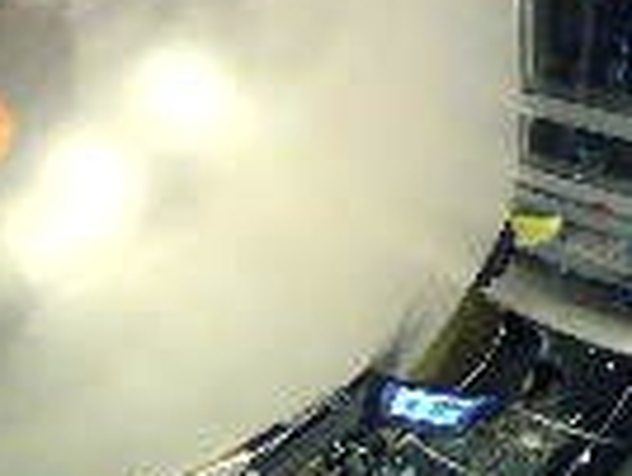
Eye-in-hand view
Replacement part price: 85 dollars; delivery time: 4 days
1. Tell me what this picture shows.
A blurry close-up shows a pale, glossy surface with bright light glares, beside dark equipment with a lit patch at the bottom and a grey framed structure at the right.
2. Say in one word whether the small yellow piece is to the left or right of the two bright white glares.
Right
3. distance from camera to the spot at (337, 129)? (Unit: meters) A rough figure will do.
~0.25 m
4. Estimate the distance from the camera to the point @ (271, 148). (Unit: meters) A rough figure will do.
~0.21 m
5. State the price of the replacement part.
85 dollars
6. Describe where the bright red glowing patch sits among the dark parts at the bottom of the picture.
The glowing patch among the dark parts at the bottom is blue-white, not red.
